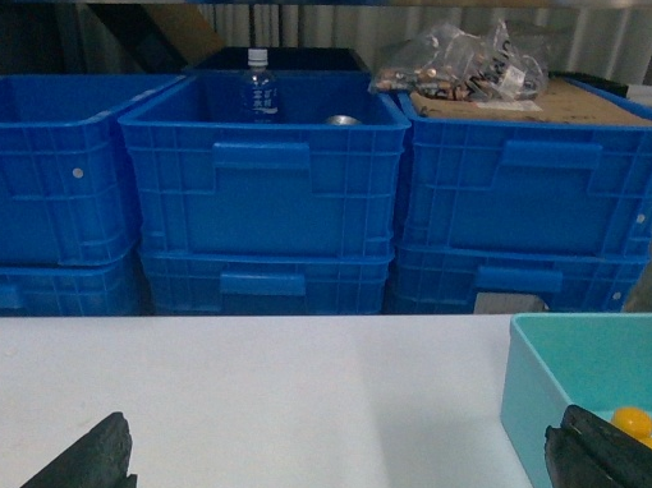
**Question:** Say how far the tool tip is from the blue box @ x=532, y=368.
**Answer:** 32.0 cm

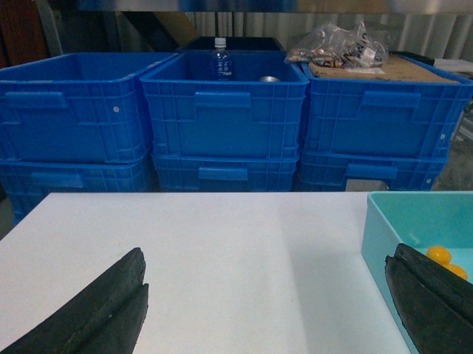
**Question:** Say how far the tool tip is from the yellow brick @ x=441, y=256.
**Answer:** 36.0 cm

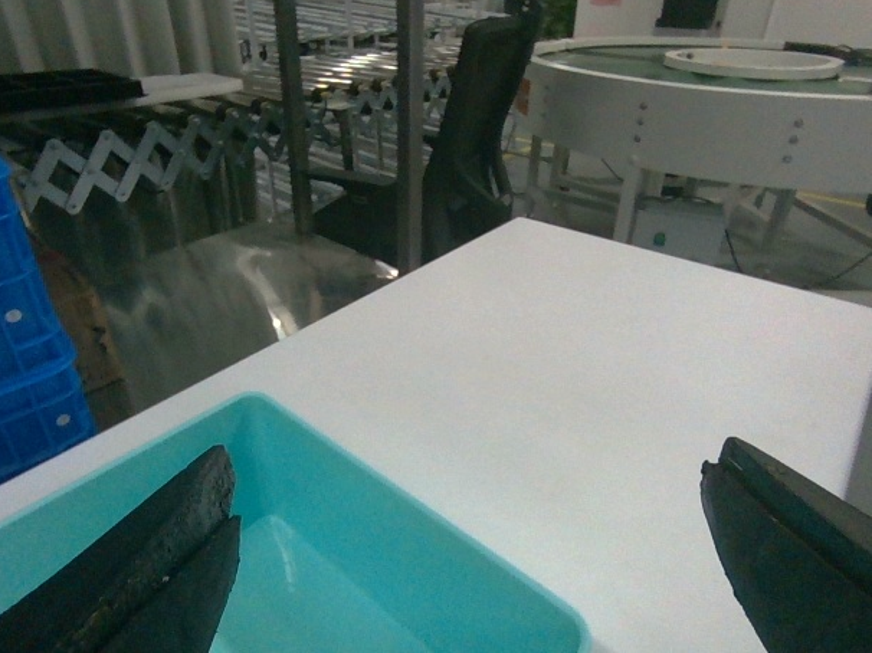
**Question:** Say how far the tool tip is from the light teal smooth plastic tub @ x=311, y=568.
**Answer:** 30.5 cm

